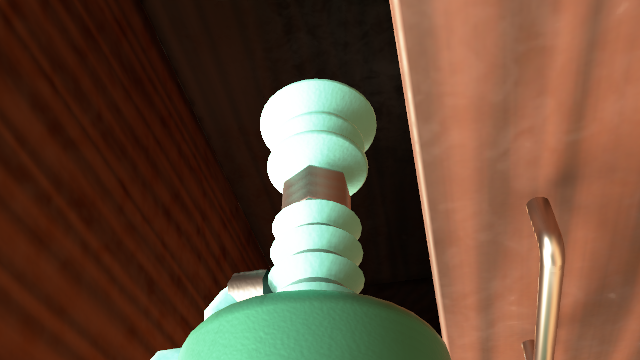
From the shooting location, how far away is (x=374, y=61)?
1.176 metres

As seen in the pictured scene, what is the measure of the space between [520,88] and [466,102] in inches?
1.29

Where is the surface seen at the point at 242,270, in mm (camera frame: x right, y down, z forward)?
(-194, 226, 1442)

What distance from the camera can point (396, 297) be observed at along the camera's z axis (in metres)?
1.684

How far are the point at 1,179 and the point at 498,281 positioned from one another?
54.6 cm

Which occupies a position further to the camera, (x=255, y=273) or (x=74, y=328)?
(x=74, y=328)

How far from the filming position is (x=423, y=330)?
2.92 inches

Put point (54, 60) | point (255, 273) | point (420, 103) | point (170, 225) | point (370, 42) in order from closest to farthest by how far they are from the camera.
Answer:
1. point (255, 273)
2. point (420, 103)
3. point (54, 60)
4. point (170, 225)
5. point (370, 42)

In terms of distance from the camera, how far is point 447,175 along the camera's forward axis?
0.405m

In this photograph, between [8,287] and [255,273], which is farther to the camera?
[8,287]

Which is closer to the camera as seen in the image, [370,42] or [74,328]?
[74,328]

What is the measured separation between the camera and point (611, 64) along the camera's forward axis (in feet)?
1.113

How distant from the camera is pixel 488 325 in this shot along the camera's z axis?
1.791ft

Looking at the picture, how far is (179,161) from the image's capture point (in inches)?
45.69

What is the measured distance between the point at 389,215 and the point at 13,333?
1.020 meters

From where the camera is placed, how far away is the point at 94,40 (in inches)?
35.67

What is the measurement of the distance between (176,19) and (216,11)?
8.1cm

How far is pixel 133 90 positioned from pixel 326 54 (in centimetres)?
38.5

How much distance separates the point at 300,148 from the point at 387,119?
1.191 meters

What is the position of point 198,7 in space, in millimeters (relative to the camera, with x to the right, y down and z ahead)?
(-230, -327, 1093)

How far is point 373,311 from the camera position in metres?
0.071

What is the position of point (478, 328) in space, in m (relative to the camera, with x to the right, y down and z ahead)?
(0.151, 0.141, 0.550)

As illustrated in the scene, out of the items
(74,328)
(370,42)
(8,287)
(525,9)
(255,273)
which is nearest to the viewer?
(255,273)
